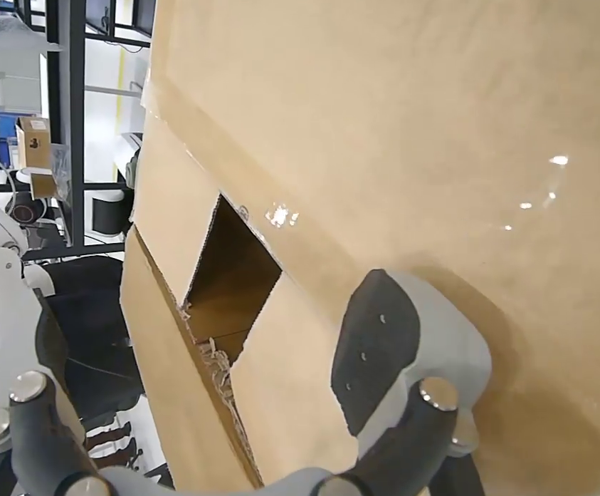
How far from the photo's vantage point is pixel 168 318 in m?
0.26

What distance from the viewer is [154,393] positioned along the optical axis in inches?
11.36

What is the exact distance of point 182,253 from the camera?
0.811 feet

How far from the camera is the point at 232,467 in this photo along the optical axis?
0.21 meters

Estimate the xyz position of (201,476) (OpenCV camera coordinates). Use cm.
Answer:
(-7.2, 17.0, 23.9)

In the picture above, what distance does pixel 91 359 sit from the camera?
2.579 feet

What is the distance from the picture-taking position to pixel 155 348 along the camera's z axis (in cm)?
27.9

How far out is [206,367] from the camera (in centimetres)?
23.5

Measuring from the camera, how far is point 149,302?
0.29 meters

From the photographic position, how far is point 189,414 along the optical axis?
0.796 ft
